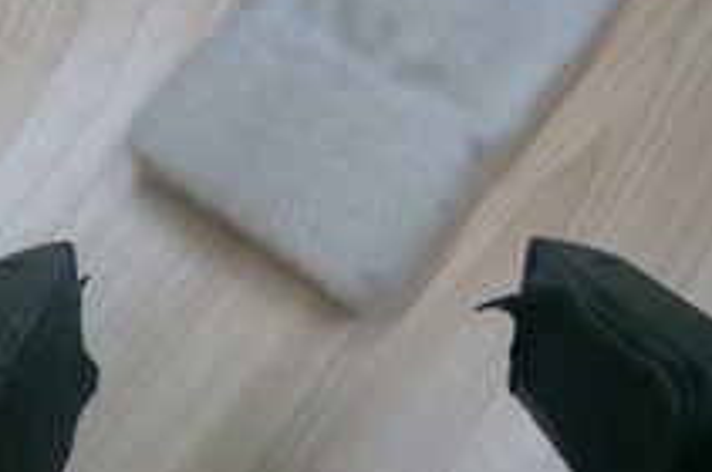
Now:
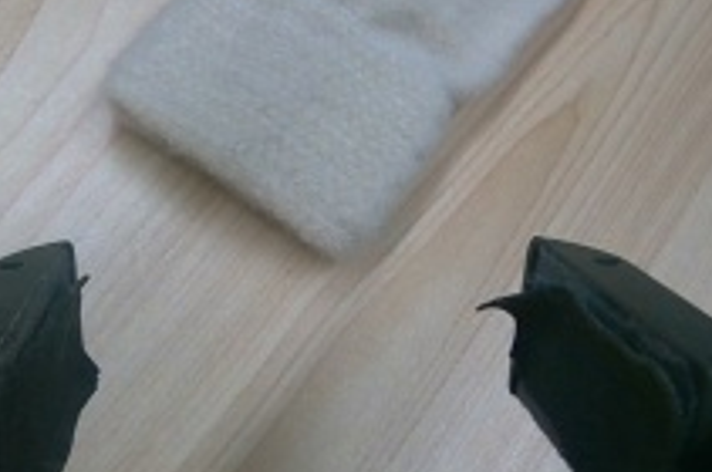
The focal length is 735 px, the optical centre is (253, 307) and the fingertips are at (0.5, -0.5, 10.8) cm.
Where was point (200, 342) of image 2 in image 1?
[226, 395]
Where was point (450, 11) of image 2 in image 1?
[472, 62]
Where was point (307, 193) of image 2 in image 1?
[333, 248]
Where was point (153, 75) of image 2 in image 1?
[178, 129]
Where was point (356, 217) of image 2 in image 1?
[381, 272]
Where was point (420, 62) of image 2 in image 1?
[442, 113]
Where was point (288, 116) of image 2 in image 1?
[313, 170]
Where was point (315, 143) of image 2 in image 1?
[340, 197]
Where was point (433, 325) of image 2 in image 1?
[457, 377]
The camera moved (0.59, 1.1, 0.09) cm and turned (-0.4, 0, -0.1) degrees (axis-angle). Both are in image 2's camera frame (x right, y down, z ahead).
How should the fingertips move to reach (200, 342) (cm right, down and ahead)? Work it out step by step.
In image 1: (226, 395)
Lens distortion: small
Corrected for the turn = (226, 395) rotated by (0.4, 0, 0.1) degrees = (226, 390)
Shift in y = 390 - 342 = 48 px
Pixels from centre = 390 - 307 = 83 px
Depth = (focal length * move down - pixels from centre * move ahead) / shift = (735 * 1.1 - 83 * 0.09) / 48 = (808.5 - 7.47) / 48 = 801.03 / 48 = 16.7 cm
Right of the camera = (x - centre x) * depth / focal length = (200 - 253) * 16.7 / 735 = -1.2 cm
Down from the camera = (y - centre y) * depth / focal length = (342 - 307) * 16.7 / 735 = 0.8 cm
Offset = (right, down, depth) - fingertips = (-1.2, 0.8, 16.7) - (0.5, -0.5, 10.8) = (-1.7, 1.3, 5.9) cm
Would the fingertips close on that exact spot? no
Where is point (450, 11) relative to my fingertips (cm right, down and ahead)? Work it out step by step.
In image 1: (472, 62)
Lens distortion: small
Corrected for the turn = (472, 62) rotated by (0.4, 0, 0.1) degrees = (473, 57)
Shift in y = 57 - 11 = 46 px
Pixels from centre = 57 - 307 = -250 px
Depth = (focal length * move down - pixels from centre * move ahead) / shift = (735 * 1.1 - (-250) * 0.09) / 46 = (808.5 - (-22.5)) / 46 = 831 / 46 = 18.1 cm
Right of the camera = (x - centre x) * depth / focal length = (450 - 253) * 18.1 / 735 = 4.9 cm
Down from the camera = (y - centre y) * depth / focal length = (11 - 307) * 18.1 / 735 = -7.3 cm
Offset = (right, down, depth) - fingertips = (4.9, -7.3, 18.1) - (0.5, -0.5, 10.8) = (4.4, -6.8, 7.3) cm
Would the fingertips close on that exact spot? no
